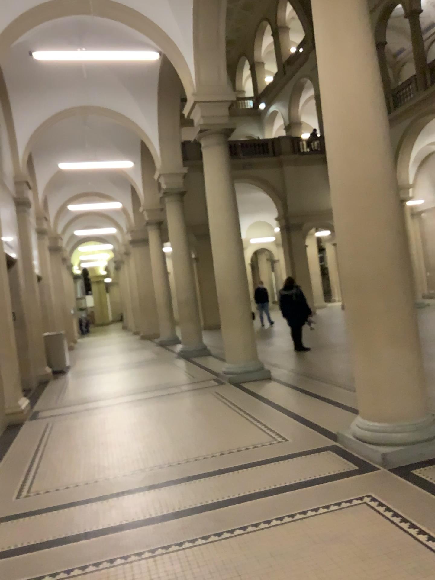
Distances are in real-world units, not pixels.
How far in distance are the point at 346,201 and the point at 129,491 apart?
2843mm

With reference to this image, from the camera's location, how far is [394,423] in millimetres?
3846

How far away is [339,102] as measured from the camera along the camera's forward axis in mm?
3926

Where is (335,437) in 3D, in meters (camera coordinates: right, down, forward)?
(1.07, 1.39, 4.37)

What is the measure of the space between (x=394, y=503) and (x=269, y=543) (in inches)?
33.9

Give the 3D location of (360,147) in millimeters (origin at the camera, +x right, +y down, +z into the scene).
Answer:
(1149, -1090, 3869)

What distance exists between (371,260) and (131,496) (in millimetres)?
2598

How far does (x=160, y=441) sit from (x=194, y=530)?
1914mm

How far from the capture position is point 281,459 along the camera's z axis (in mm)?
3984

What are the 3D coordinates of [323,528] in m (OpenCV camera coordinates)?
(0.63, 1.43, 2.83)

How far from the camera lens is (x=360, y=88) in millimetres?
3893

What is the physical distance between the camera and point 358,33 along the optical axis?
13.0ft

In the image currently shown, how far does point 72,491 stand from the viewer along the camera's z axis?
12.6 ft

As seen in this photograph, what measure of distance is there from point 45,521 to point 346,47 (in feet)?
13.9

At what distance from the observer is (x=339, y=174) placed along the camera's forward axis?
3955 millimetres

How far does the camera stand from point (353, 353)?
3963 mm

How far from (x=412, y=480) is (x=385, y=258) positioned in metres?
1.65

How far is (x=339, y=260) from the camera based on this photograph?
155 inches
